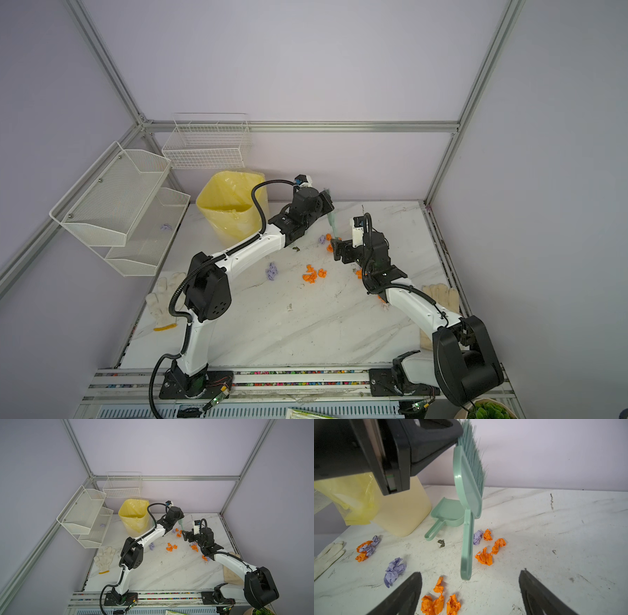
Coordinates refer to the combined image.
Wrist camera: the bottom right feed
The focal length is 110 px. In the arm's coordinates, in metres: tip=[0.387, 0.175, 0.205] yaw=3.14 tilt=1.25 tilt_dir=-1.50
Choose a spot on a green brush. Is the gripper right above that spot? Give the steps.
Green brush: pixel (467, 490)
Where the gripper would land: (489, 606)
Offset right in the image: about 0.006 m (measured in the arm's xy plane; from this camera angle, the point appears left of the landing spot)
Offset up in the image: about 0.084 m
Image right, in the arm's axes = (cos(yaw), sin(yaw)) = (cos(3.14), sin(3.14)) = (-1.000, 0.002)
Image up, in the arm's axes = (-sin(yaw), cos(yaw)) = (-0.002, -1.000)
Move = offset right * image right + offset up * image up = 0.006 * (-1.000, 0.002) + 0.084 * (-0.002, -1.000) = (-0.006, -0.084) m
Goal = tip + move = (0.387, 0.175) + (-0.006, -0.084) = (0.381, 0.091) m
Length of the move = sqrt((-0.006)^2 + (-0.084)^2) = 0.084 m
Lined up (within 0.02 m)? 0.084 >= 0.02, so no
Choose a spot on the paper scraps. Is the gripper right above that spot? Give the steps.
Paper scraps: pixel (484, 558)
Where the gripper would land: (489, 606)
Offset right in the image: about 0.001 m
Offset up in the image: about 0.089 m
Image right, in the arm's axes = (cos(yaw), sin(yaw)) = (cos(3.14), sin(3.14)) = (-1.000, 0.002)
Image up, in the arm's axes = (-sin(yaw), cos(yaw)) = (-0.002, -1.000)
Move = offset right * image right + offset up * image up = 0.001 * (-1.000, 0.002) + 0.089 * (-0.002, -1.000) = (-0.001, -0.089) m
Goal = tip + move = (0.387, 0.175) + (-0.001, -0.089) = (0.386, 0.086) m
Length of the move = sqrt((-0.001)^2 + (-0.089)^2) = 0.089 m
Lined up (within 0.02 m)? 0.089 >= 0.02, so no
